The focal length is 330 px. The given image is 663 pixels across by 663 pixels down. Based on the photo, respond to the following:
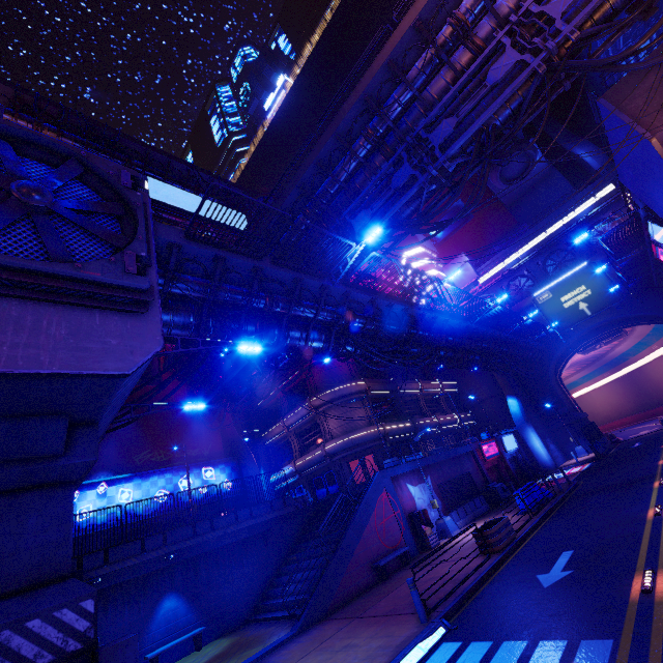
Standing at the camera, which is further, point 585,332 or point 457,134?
point 585,332

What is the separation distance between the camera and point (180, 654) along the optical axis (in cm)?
1495

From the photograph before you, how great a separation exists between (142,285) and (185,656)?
17.8 meters

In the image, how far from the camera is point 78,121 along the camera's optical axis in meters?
35.1

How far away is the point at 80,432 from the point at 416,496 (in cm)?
1944

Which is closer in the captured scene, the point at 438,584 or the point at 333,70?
the point at 438,584

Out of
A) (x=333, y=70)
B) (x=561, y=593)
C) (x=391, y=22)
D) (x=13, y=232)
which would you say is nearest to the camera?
(x=13, y=232)

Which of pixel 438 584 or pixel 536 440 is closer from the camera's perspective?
pixel 438 584

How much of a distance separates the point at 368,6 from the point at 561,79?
6115cm

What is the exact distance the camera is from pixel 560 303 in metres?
39.8

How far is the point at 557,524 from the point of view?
15.0 meters

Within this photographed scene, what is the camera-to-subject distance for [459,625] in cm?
907

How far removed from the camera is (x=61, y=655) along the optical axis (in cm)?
603

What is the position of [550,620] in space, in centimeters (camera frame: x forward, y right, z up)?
(768, 508, -668)

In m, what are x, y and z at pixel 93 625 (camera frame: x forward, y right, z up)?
(6.48, -4.64, -5.74)

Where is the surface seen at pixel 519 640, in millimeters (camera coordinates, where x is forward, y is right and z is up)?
(7328, 4156, -6836)

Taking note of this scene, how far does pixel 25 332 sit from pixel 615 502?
21938mm

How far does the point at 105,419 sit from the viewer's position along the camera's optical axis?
891cm

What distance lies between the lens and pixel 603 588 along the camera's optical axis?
816 cm

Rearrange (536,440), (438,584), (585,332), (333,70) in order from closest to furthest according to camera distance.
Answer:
1. (438,584)
2. (536,440)
3. (585,332)
4. (333,70)

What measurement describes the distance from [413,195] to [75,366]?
46.4 ft

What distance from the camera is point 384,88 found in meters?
14.9

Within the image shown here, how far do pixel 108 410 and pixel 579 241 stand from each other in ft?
170
